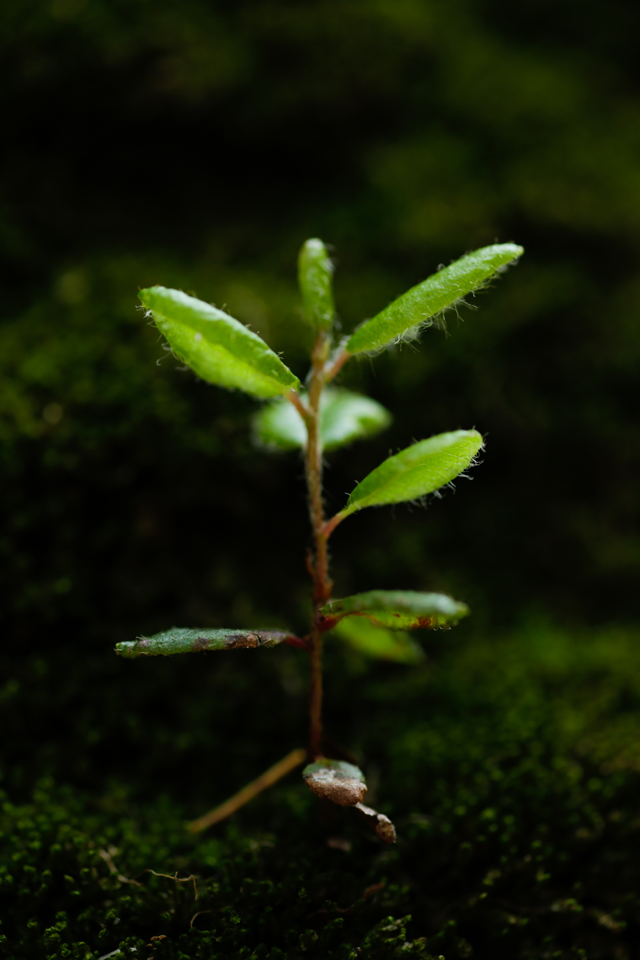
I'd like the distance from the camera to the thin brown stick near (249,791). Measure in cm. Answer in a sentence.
The z-distance from the camera to the thin brown stick near (249,791) is 8 cm.

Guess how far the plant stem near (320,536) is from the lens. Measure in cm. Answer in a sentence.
From the viewpoint of this photo, the plant stem near (320,536) is 7 cm away.

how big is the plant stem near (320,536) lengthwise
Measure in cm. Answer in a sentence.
The object referred to as the plant stem near (320,536) is roughly 4 cm long.

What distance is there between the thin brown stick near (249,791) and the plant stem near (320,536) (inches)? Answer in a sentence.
In the real scene, the thin brown stick near (249,791) and the plant stem near (320,536) are separated by 1 in, point to point.

